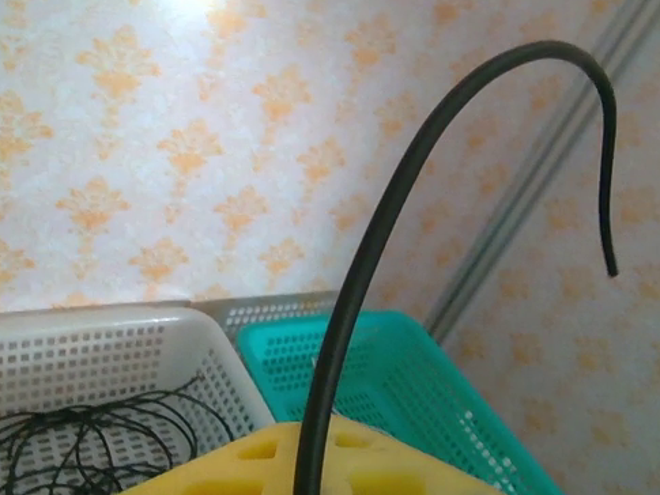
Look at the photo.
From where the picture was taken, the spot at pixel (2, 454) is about 45.3 centimetres away.
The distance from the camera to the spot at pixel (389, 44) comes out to 49.9 centimetres.
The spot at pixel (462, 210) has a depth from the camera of 73.3 centimetres.
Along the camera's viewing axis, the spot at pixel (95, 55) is 37.0 centimetres out.
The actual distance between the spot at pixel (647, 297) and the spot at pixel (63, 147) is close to 65.3 centimetres.
